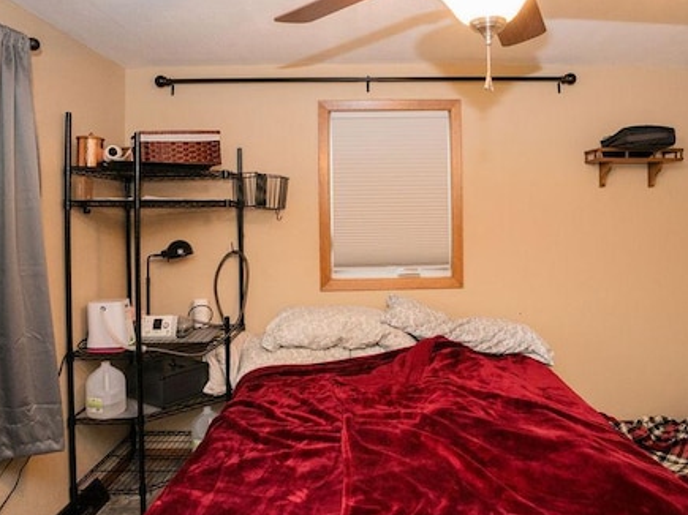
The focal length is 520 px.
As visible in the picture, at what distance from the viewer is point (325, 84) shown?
10.1 ft

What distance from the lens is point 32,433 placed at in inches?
72.8

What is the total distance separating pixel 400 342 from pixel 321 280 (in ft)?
2.20

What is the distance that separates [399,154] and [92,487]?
246 centimetres

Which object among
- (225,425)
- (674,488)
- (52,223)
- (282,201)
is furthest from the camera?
(282,201)

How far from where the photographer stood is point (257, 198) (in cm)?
293

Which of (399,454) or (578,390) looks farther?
(578,390)

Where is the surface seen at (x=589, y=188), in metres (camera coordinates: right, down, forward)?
(1.46, -0.41, 3.19)

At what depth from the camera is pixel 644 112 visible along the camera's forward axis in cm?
323

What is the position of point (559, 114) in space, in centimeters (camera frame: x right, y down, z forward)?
(128, -85, 319)

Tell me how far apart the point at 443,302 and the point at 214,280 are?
1.39 m

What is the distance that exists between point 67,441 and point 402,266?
6.65 ft

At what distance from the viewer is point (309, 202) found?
10.1 ft

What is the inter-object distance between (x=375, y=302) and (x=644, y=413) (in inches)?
70.1

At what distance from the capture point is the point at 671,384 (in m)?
3.24

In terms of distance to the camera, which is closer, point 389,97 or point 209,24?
point 209,24

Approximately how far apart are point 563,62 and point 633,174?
79cm

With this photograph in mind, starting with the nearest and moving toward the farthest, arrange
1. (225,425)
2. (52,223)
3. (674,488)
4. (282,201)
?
(674,488)
(225,425)
(52,223)
(282,201)

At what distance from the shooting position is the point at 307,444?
64.2 inches

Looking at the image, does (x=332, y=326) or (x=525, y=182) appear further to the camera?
(x=525, y=182)

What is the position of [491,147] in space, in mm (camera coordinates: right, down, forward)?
(876, -657, 3173)

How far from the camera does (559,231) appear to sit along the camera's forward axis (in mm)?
3190

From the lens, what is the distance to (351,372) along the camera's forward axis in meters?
2.41
